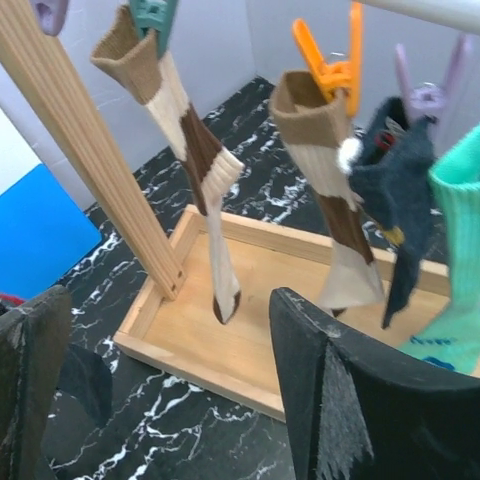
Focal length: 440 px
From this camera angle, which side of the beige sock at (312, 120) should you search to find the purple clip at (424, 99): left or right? Right.
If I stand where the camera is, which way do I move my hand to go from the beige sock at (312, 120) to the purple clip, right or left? Right.
